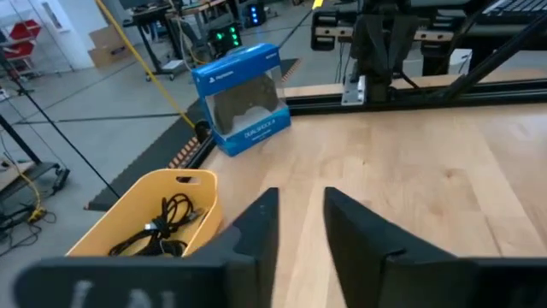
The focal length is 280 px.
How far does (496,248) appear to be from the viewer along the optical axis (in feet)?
1.05

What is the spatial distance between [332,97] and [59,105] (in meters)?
4.95

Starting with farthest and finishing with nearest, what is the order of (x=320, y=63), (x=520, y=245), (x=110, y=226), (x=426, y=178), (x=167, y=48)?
(x=167, y=48), (x=320, y=63), (x=426, y=178), (x=110, y=226), (x=520, y=245)

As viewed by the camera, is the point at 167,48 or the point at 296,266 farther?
the point at 167,48

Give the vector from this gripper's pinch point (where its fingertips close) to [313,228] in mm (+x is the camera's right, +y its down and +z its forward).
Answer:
(44, 85, 290)

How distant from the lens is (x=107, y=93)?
4.18 metres

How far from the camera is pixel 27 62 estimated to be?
209.08 inches

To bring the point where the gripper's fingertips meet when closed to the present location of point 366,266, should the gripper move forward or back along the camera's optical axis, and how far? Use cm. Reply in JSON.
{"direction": "back", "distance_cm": 4.2}

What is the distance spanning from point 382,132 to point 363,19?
279 mm

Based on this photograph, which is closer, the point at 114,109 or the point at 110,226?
the point at 110,226

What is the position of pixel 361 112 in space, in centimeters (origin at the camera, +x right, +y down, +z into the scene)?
(19.9, -10.2, 64.0)

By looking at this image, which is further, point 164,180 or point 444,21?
point 164,180

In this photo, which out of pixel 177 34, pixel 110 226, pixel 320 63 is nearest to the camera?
pixel 110 226

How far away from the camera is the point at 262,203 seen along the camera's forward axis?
0.09 meters

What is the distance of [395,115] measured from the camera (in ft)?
1.97

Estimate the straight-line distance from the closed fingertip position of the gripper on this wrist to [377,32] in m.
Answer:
0.30

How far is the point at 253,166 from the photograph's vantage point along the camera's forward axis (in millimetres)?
555

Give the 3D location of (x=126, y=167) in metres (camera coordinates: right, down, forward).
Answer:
(-1.238, 0.090, 2.292)

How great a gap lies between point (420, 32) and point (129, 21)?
169.82 inches

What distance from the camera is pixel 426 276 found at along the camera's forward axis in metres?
0.04

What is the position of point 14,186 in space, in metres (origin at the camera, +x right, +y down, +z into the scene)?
(-2.151, 0.251, 2.260)

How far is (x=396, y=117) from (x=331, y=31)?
30.5cm

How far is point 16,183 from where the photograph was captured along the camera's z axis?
89.90 inches

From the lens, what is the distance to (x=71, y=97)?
446.0 cm

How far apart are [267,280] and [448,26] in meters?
0.39

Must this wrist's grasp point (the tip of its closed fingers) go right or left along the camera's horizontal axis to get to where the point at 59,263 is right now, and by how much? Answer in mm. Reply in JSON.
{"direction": "left", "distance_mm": 38}

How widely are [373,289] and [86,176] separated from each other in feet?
9.23
